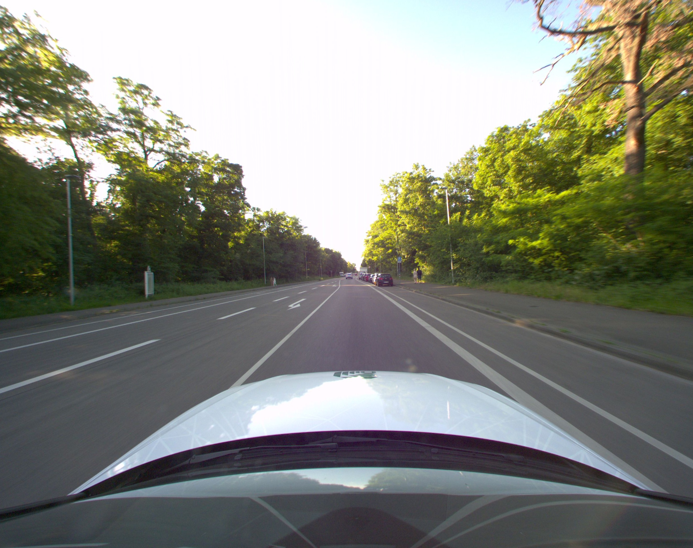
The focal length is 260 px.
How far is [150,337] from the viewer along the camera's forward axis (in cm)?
700

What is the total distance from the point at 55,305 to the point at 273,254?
1254 inches

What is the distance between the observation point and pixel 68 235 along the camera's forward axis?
66.7 ft

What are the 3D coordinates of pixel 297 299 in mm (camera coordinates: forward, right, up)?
(16143, -3354, -1638)

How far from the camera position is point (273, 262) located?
50563 mm

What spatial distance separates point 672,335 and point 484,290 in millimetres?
10917

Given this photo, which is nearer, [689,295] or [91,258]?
[689,295]

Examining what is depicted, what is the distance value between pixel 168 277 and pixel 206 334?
26051 mm

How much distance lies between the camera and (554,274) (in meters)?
13.2

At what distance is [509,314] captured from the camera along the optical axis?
828 cm

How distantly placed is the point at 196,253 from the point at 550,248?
130ft

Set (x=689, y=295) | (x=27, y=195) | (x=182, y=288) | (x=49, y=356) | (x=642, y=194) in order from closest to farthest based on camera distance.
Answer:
(x=49, y=356)
(x=689, y=295)
(x=642, y=194)
(x=27, y=195)
(x=182, y=288)

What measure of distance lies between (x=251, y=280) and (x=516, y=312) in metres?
43.3

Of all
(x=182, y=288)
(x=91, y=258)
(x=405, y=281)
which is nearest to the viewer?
(x=91, y=258)

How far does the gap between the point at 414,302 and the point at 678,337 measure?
8.75 meters

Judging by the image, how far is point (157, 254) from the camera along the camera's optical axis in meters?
30.0

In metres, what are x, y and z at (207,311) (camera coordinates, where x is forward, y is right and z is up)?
(12.20, -6.76, -1.82)

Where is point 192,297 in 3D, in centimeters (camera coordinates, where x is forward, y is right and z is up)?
(2532, -1548, -240)

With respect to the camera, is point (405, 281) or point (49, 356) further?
point (405, 281)

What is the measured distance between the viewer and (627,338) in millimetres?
5143

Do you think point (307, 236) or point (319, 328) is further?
point (307, 236)

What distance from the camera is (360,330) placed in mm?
6920

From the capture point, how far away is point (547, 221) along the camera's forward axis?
14.9 m
